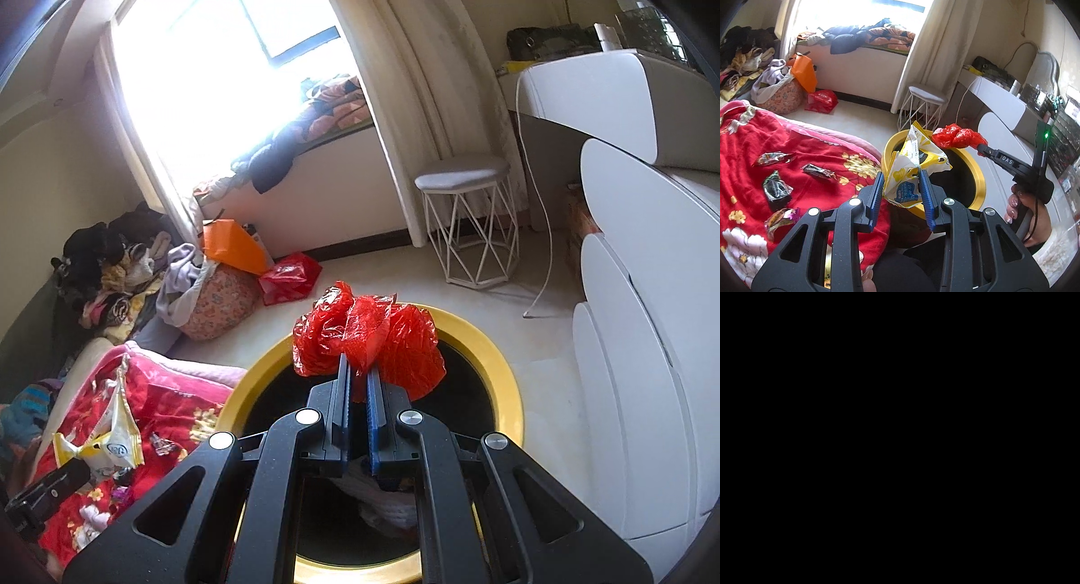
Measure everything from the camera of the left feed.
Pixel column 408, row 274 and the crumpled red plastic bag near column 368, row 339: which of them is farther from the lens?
I'd go with pixel column 408, row 274.
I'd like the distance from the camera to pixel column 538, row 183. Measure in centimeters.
Its depth is about 92.1cm.
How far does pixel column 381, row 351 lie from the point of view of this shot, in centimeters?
The camera is 11.7cm from pixel column 381, row 351.
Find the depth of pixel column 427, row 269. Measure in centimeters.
It's about 121.2cm away.
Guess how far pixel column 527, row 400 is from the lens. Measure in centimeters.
Roughly 59.6cm from the viewpoint.
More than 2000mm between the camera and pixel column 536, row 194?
no
